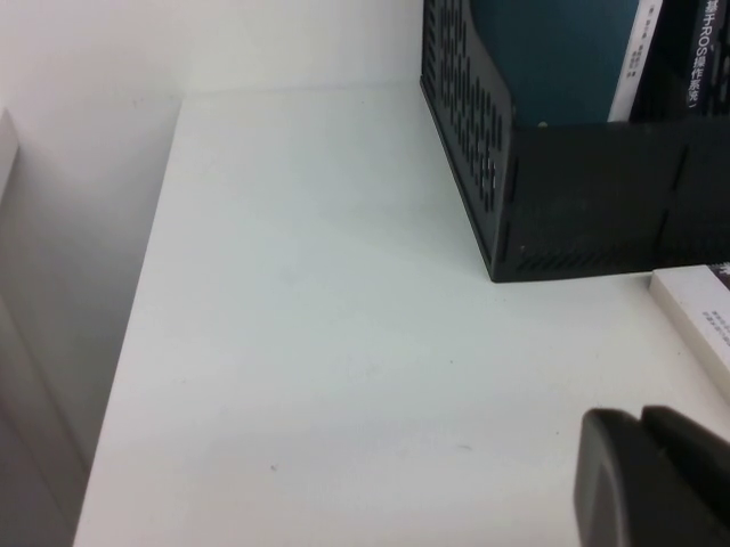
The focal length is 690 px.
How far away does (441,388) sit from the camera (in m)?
0.32

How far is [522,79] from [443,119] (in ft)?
0.20

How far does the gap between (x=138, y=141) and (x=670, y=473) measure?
529 millimetres

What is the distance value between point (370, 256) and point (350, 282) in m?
0.03

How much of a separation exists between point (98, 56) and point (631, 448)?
50.0 centimetres

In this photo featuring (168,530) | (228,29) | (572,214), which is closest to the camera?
(168,530)

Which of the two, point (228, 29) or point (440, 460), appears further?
point (228, 29)

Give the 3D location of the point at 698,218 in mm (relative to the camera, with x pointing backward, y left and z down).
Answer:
(-364, -176, -37)

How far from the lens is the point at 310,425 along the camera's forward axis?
297mm

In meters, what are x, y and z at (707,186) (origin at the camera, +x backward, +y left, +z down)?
(-0.350, -0.174, -0.052)

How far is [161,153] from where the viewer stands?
22.09 inches

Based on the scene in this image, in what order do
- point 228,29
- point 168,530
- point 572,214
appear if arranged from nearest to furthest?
point 168,530
point 572,214
point 228,29

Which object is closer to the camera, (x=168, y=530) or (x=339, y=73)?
(x=168, y=530)

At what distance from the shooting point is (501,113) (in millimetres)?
331

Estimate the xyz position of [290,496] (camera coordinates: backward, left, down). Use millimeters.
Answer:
(-272, 28, 81)

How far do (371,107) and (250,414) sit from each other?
11.80 inches

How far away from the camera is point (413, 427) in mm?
300

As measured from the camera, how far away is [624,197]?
35.1 centimetres

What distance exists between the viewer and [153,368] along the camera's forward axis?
31.5 cm

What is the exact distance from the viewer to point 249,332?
1.106 ft

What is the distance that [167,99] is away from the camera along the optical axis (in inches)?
20.92

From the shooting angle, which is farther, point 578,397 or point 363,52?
point 363,52

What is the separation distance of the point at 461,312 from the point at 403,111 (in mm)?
221
